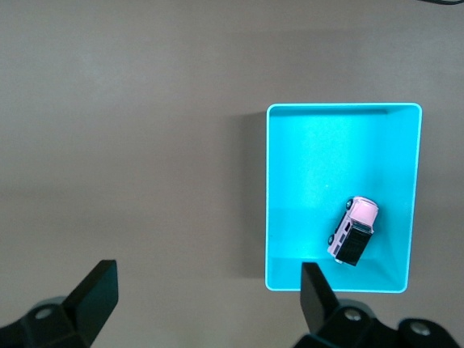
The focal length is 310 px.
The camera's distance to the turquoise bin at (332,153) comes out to 613 mm.
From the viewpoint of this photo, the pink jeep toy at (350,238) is 562 mm away.
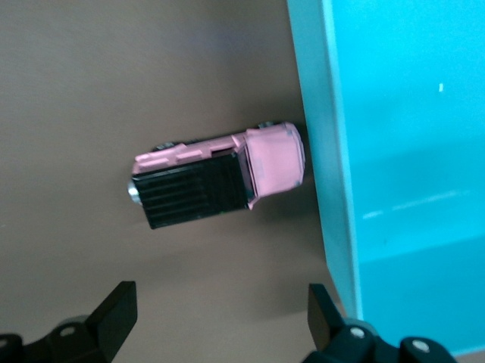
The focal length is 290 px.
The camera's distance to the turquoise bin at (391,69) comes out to 223 mm.
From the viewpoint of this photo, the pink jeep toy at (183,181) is 200 mm away.
